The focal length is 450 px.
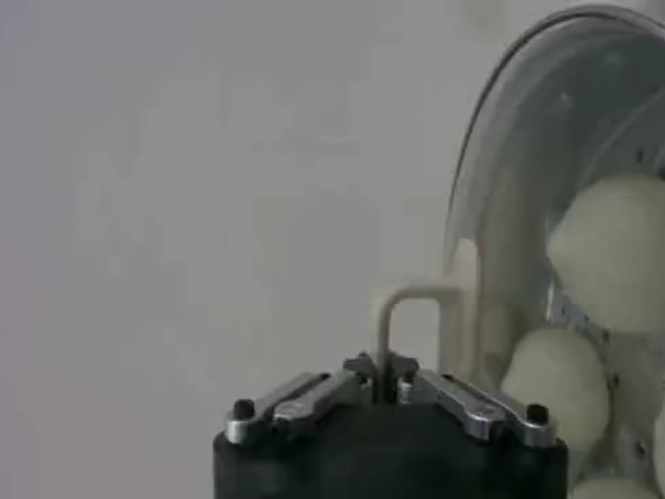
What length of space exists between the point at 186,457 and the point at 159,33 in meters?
0.470

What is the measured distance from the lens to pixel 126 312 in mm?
505

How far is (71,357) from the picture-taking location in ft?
1.663

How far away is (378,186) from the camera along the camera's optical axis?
50.4 centimetres

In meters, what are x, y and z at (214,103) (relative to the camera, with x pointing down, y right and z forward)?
(-0.157, -0.127, 0.490)

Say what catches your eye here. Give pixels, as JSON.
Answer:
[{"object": "baozi", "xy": [629, 252]}, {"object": "pot", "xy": [535, 149]}]

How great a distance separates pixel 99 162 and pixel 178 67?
0.132m

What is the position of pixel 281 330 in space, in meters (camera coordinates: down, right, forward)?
(0.092, -0.058, 0.514)

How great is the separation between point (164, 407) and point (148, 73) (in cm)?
36.7

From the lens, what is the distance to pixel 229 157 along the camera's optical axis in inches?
19.49

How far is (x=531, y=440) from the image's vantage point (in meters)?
0.115

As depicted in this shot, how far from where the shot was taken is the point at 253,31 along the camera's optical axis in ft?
1.589

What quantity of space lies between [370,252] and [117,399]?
329 mm

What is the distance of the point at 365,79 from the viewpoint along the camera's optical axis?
0.489 m

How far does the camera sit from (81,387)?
1.671ft
